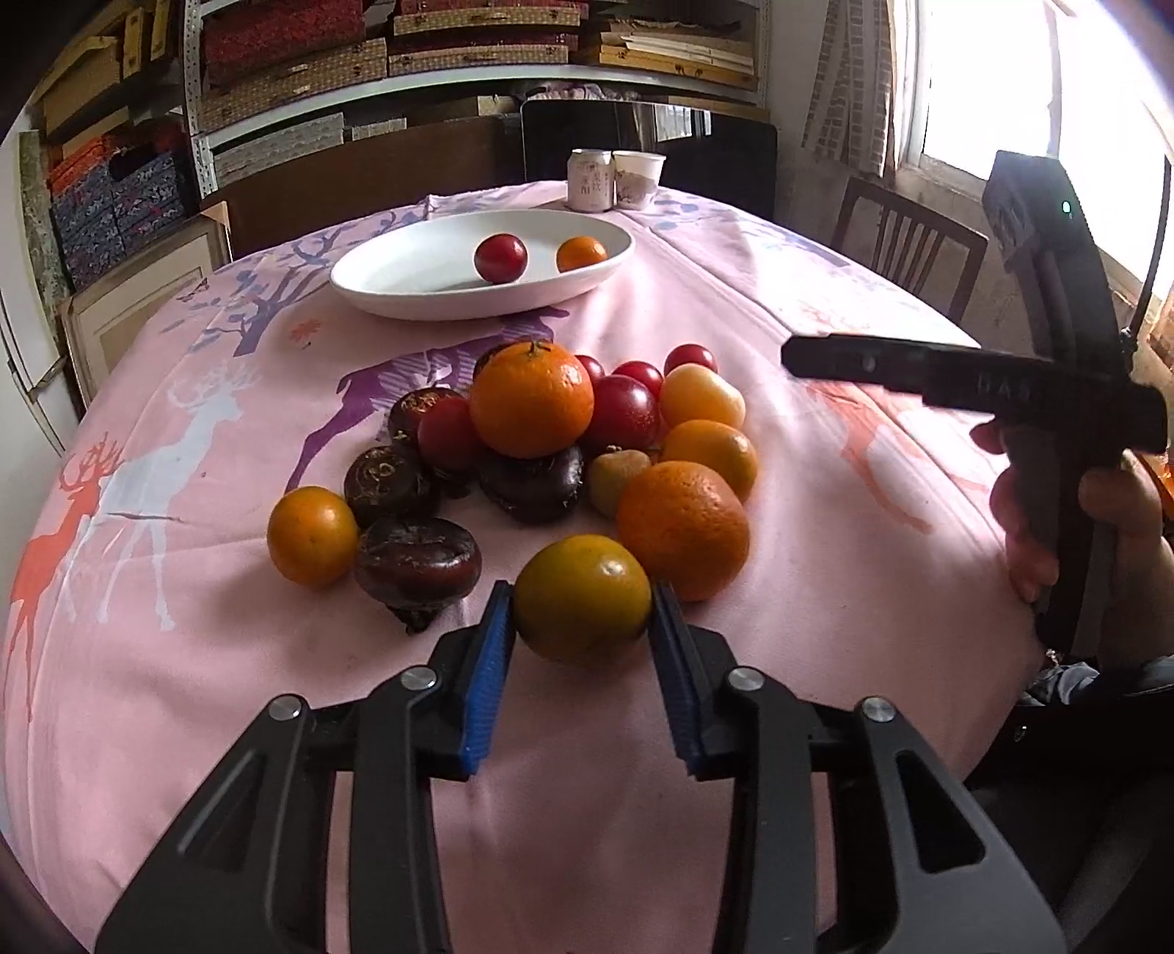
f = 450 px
The distance from the camera to the dark chair at <910, 241> is 674 millimeters.
The estimated width of the yellow-green orange at <582, 599> is 35 millimeters.
The distance between the lens and the white oval dish at <410, 271> is 361 millimeters.
